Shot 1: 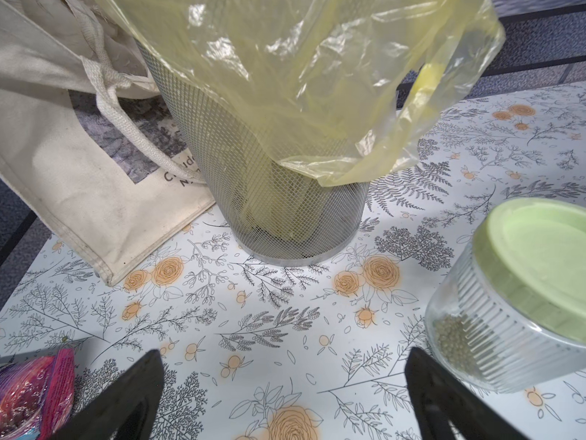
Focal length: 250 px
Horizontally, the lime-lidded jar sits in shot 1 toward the right.
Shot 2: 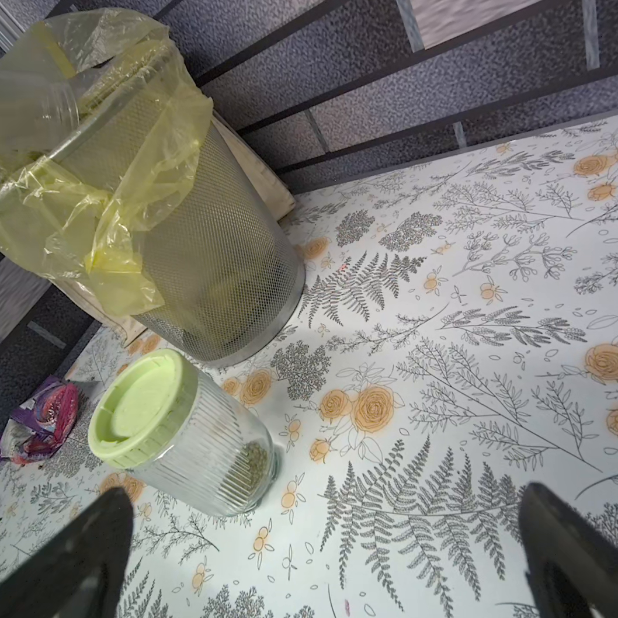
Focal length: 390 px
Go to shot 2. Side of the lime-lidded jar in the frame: left.
